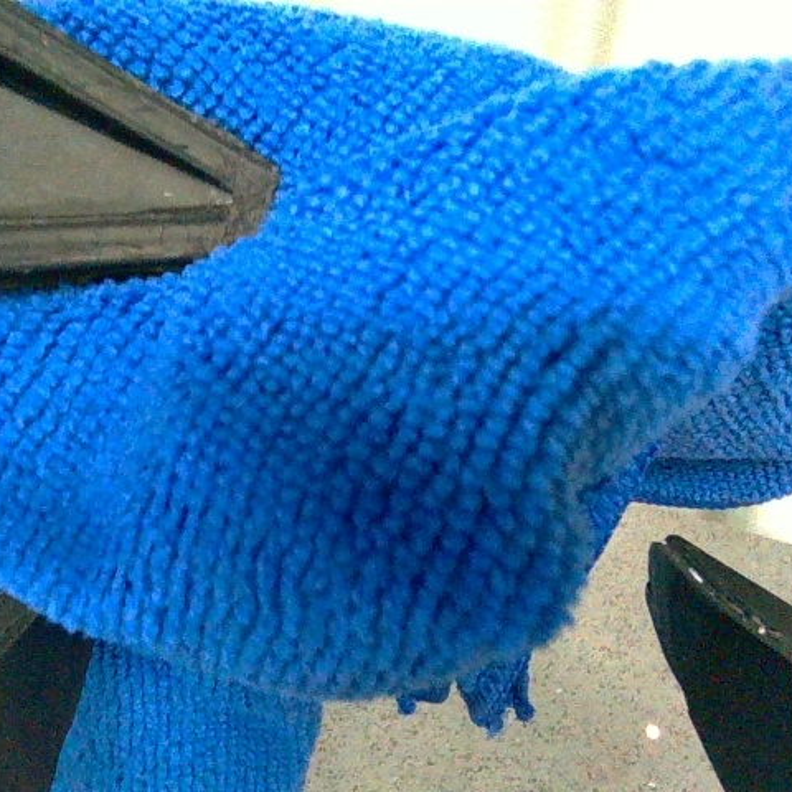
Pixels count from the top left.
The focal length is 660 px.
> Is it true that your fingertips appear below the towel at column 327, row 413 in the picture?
Yes
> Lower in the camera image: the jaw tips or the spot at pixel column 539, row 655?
The spot at pixel column 539, row 655
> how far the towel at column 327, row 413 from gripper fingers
About 4.5 cm
